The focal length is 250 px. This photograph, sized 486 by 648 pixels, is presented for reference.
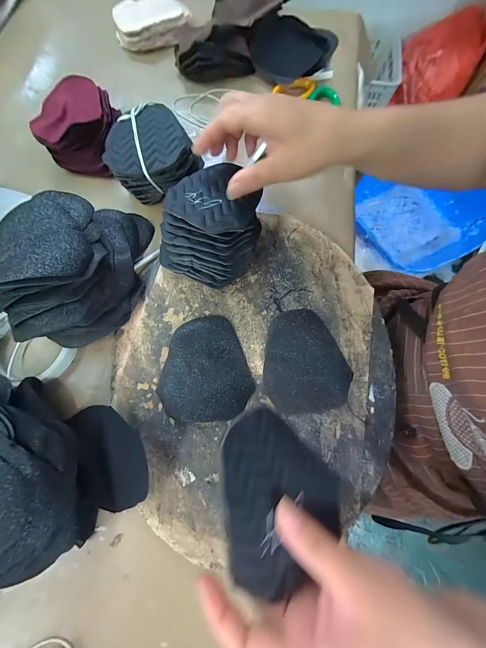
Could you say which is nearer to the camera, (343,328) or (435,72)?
(343,328)

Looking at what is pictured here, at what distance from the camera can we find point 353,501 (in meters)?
0.224

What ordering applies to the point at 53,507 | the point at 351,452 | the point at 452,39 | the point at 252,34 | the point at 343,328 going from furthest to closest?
1. the point at 452,39
2. the point at 252,34
3. the point at 343,328
4. the point at 351,452
5. the point at 53,507

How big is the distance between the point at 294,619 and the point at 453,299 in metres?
0.283

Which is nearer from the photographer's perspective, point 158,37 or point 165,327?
point 165,327

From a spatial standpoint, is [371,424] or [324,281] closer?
[371,424]

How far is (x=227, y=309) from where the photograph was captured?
27.5 centimetres

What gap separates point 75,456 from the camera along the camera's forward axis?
215 mm

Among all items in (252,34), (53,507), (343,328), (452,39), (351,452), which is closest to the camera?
(53,507)

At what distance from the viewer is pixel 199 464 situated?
0.766ft

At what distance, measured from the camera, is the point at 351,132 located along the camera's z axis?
203 millimetres

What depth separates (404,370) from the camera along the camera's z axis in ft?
0.963

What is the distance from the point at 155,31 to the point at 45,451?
22.76 inches

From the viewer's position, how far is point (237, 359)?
0.257 m

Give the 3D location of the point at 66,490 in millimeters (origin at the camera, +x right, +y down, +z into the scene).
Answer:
(-143, 136, 202)

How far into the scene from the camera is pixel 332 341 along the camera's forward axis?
0.266 m

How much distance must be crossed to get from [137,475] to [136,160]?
320 millimetres

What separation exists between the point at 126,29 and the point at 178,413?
57.5 centimetres

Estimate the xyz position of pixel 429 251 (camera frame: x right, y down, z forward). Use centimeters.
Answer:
(80.3, -31.2, 106.6)

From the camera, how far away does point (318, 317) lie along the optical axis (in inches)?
10.77

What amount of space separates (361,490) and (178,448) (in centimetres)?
17.3

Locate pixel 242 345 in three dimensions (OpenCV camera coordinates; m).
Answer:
(-0.001, 0.022, 0.265)

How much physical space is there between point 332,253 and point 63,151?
0.352m
